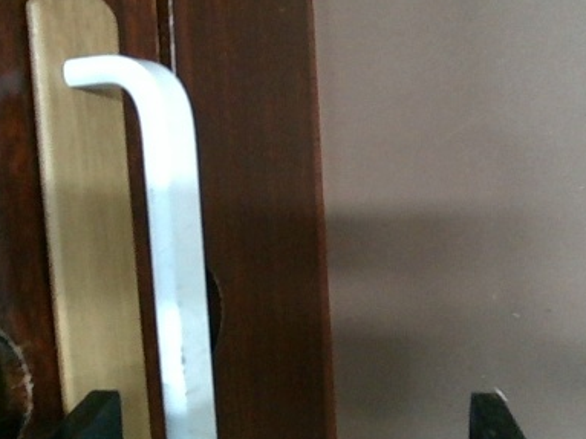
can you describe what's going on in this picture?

it's a close-up of dark reddish-brown wood with a pale, bent metal bar and a gold-coloured plate behind it. a plain greyish-beige surface fills the right side, with some soft shadows across it. two dark tips, probably the gripper's fingers, poke in at the bottom edge.

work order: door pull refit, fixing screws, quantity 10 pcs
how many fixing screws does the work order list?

it lists 10 pcs.

What's the camera's distance to the handle at (178,331) (meters)?

Somewhere near 0.146 m.

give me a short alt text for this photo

a pale metal handle and a gold-coloured plate on dark brown wood, beside a plain greyish-beige surface.

